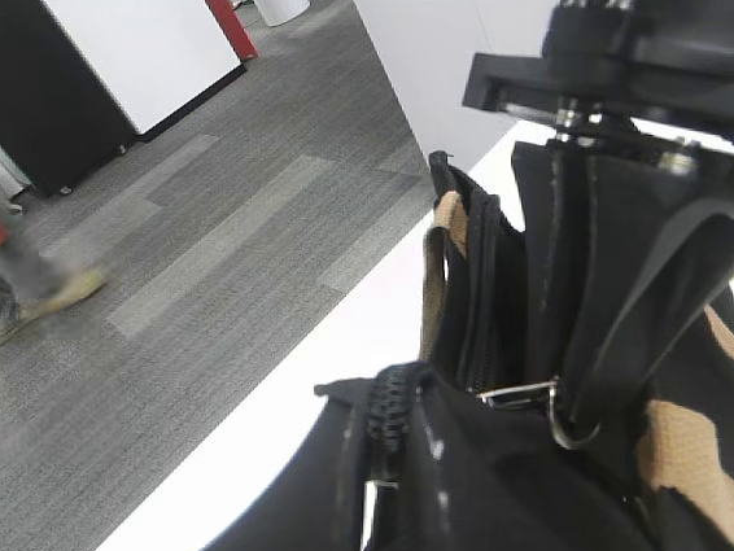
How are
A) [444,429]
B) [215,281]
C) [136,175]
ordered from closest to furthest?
[444,429]
[215,281]
[136,175]

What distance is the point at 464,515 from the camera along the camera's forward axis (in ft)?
0.249

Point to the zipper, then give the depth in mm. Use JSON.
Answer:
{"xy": [390, 434], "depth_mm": 99}

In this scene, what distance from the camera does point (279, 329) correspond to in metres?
1.638

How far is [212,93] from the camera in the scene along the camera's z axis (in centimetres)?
349.8

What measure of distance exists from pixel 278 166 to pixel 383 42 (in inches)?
43.26

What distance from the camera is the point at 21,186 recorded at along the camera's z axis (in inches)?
132.02

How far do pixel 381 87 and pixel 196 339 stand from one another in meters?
1.251

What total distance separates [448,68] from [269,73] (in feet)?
7.345

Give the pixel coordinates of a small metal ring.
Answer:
(566,420)

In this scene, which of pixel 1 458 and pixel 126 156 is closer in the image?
pixel 1 458

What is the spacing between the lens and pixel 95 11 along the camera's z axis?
306.5cm

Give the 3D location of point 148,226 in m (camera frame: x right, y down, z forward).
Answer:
(-0.858, -0.194, 2.517)

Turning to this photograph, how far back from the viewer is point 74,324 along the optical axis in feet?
7.067

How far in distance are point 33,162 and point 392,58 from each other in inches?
98.15

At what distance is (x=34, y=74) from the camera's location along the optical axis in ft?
9.972

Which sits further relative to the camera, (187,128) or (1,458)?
(187,128)

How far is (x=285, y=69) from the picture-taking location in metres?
3.150

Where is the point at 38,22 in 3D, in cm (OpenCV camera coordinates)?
(-151.9, -117.0, 295.9)
